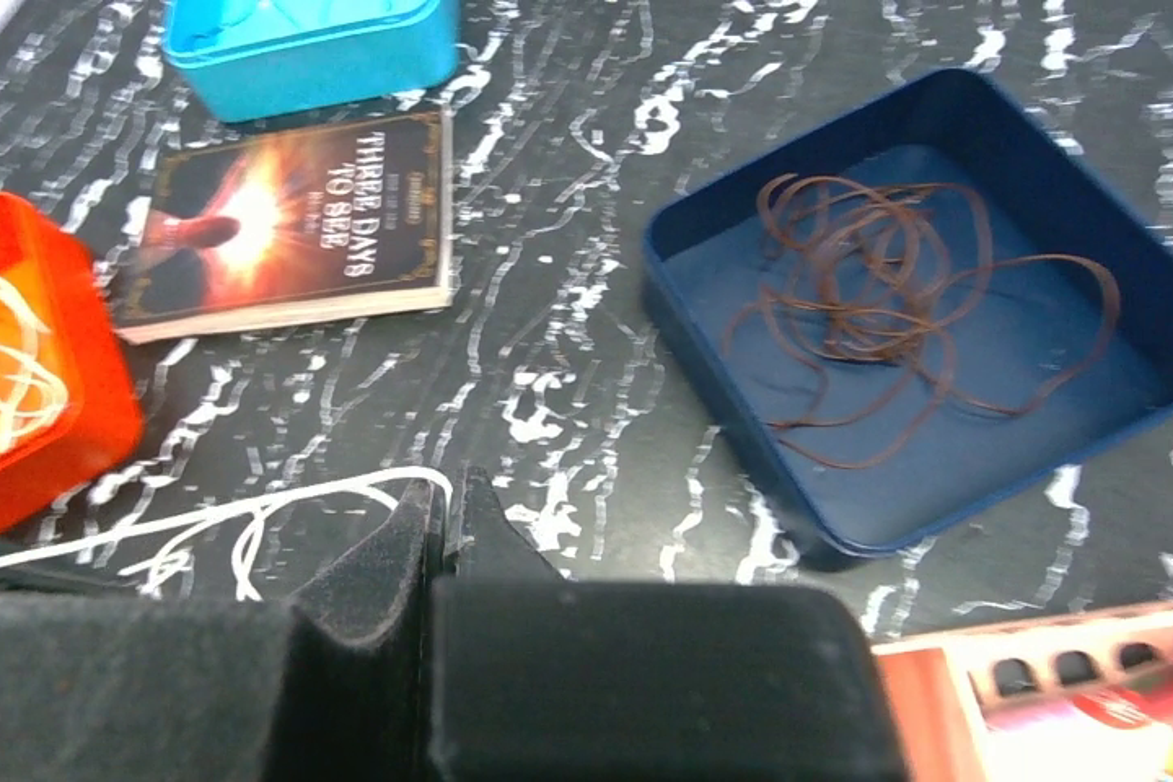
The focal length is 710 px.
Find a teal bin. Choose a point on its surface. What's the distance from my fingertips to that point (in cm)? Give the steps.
Where the fingertips would meet: pixel (451, 482), depth ≈ 14.9 cm
Teal bin: pixel (272, 57), depth ≈ 44.7 cm
Ahead = object depth - fingertip depth = 44.7 - 14.9 = 29.8 cm
Right of the fingertips ≈ -12.9 cm
Down from the fingertips ≈ -23.4 cm
Total distance = √(ahead² + right² + down²) = √(29.8² + (-12.9)² + (-23.4)²) = 40.0 cm
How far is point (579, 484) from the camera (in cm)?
36.1
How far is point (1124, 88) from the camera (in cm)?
37.4
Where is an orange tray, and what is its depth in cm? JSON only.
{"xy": [0, 240], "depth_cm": 47.0}
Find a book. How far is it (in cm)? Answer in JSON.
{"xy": [297, 215], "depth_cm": 44.5}
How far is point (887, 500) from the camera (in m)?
0.326
